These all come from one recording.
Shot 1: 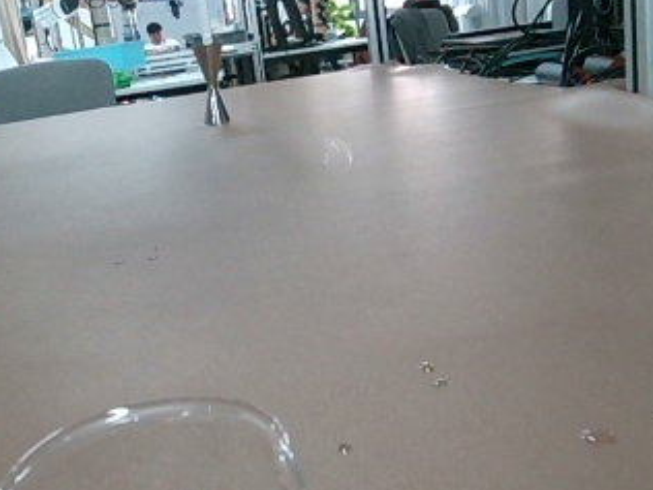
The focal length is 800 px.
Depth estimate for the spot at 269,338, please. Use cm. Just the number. 34.5
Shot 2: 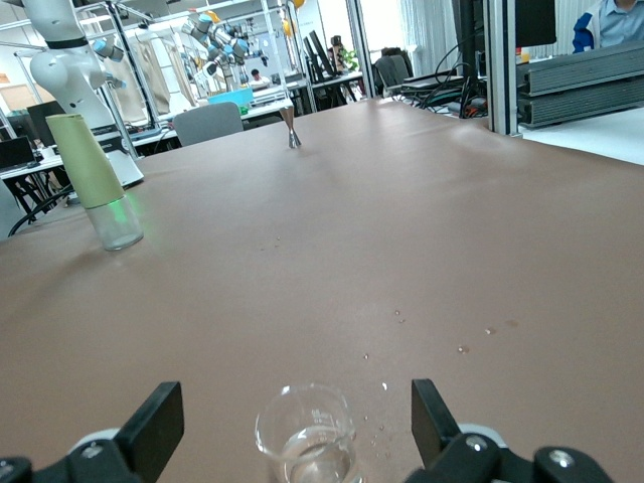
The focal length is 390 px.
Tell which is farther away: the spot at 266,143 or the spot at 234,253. spot at 266,143
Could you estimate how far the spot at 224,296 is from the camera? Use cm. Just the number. 45.7
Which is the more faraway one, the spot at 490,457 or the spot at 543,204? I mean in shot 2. spot at 543,204
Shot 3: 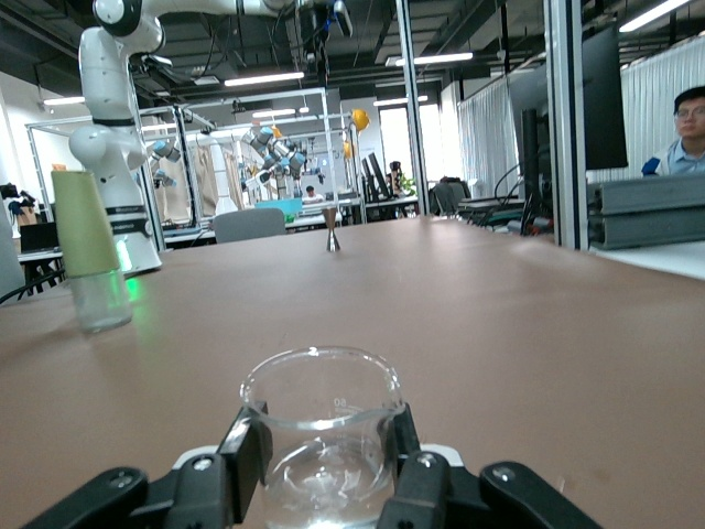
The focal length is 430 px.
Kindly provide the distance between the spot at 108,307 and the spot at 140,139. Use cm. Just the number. 72.1
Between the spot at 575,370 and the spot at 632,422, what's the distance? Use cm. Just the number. 7.3
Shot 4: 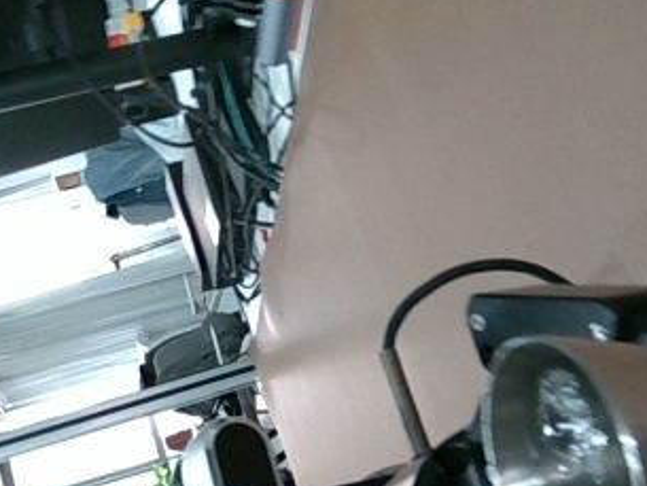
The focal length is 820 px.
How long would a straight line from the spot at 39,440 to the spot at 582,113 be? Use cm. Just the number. 117.4
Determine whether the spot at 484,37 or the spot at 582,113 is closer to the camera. spot at 582,113
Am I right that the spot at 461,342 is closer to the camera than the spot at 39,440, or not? Yes
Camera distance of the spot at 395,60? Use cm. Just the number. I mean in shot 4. 53.6
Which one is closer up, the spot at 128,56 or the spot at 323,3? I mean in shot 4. spot at 323,3
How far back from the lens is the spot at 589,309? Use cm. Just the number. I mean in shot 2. 30.5
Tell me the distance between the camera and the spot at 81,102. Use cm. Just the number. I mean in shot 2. 105.4
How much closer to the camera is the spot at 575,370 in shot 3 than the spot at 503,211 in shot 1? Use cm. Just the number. 17.1
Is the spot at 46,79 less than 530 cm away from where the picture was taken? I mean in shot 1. Yes
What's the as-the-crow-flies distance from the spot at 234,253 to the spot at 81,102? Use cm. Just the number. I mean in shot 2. 82.9
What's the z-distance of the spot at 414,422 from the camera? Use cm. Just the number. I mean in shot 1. 26.1
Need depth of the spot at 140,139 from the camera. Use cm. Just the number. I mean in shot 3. 116.9
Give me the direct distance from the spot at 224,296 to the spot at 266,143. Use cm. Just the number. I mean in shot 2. 101.6
